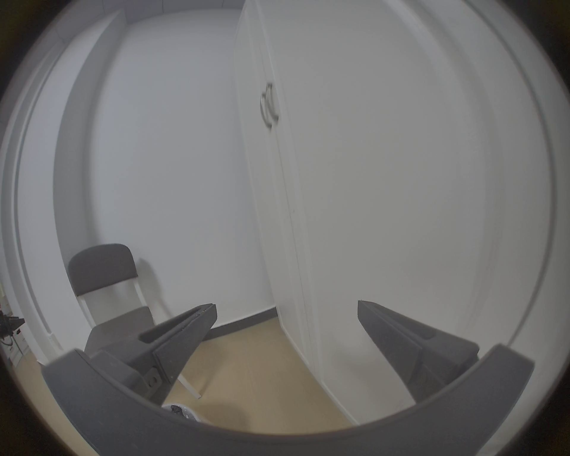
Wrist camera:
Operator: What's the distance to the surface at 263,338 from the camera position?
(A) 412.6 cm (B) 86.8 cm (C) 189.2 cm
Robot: (B)
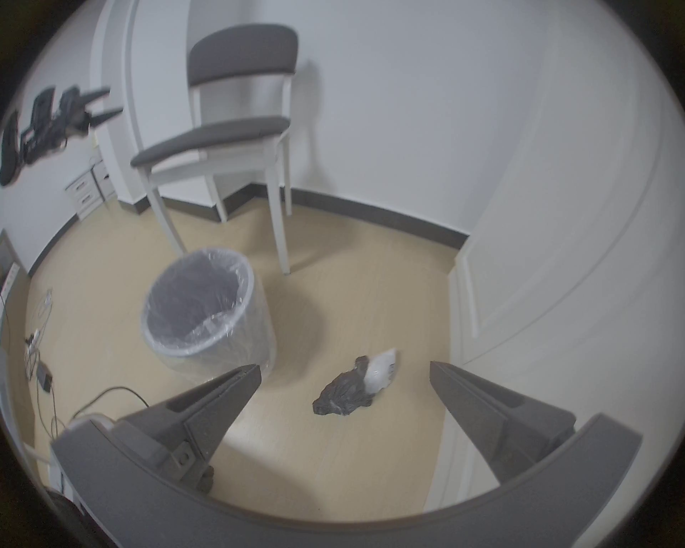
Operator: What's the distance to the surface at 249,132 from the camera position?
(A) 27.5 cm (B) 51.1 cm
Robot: (A)
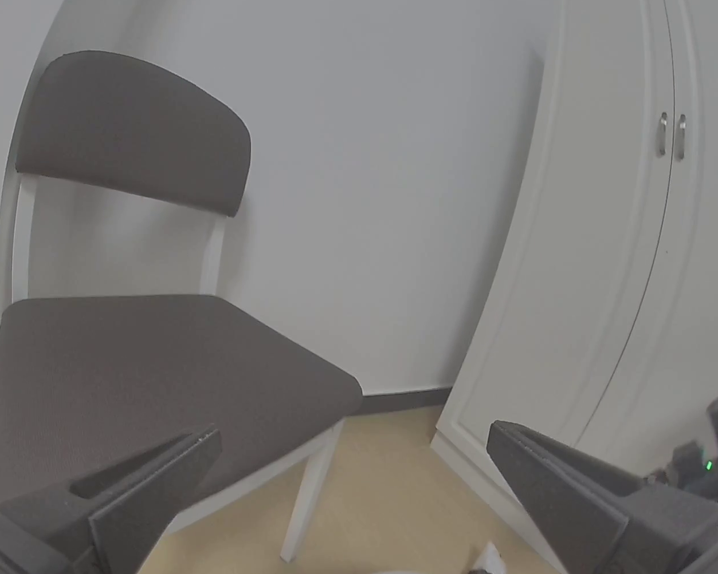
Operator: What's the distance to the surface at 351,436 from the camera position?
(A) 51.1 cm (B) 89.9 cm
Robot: (B)
